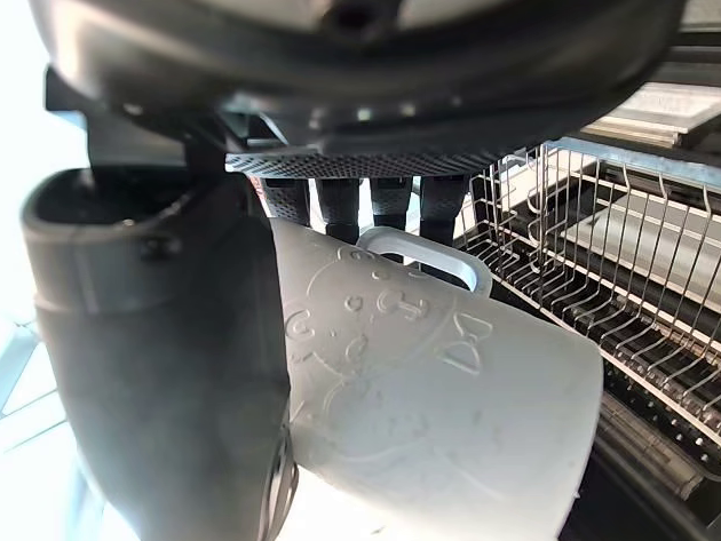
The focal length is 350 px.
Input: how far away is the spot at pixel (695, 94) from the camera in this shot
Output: 21.6 centimeters.
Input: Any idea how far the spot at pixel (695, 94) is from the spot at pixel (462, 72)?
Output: 28.0 centimeters.
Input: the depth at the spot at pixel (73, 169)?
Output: 4.8 centimeters.
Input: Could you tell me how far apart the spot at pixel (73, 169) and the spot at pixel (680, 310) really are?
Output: 61.6 centimeters.
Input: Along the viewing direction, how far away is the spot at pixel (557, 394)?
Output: 7.0 centimeters.
